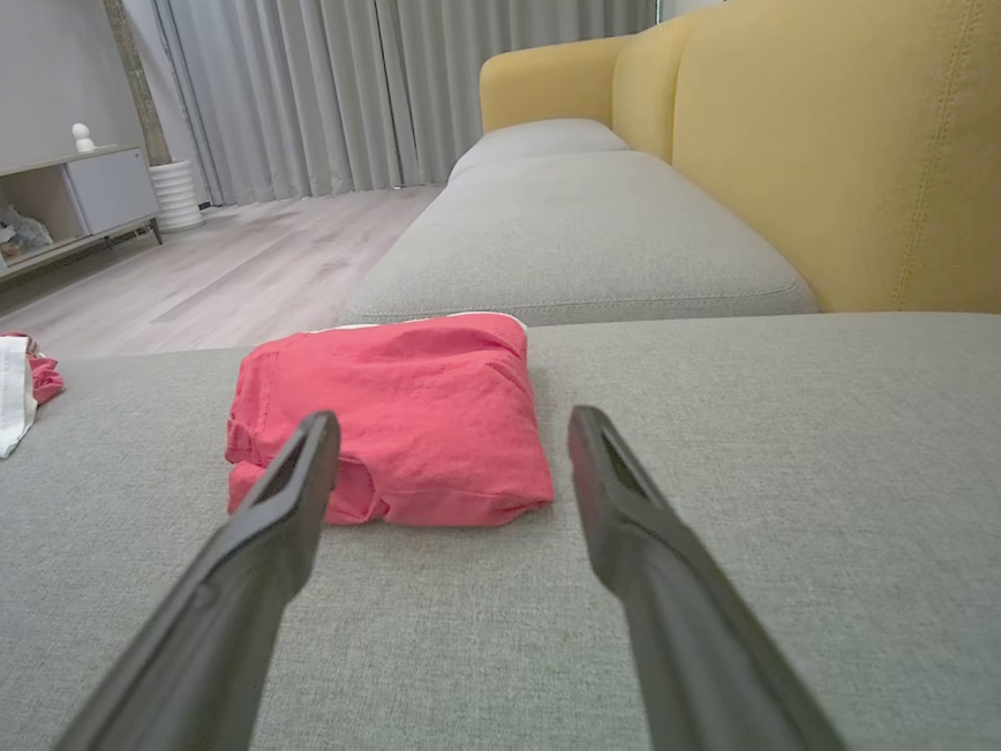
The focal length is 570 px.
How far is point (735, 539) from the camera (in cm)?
23.0
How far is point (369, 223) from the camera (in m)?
2.78
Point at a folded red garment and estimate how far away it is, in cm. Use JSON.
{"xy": [399, 417], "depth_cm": 26.3}
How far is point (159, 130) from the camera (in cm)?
313.9
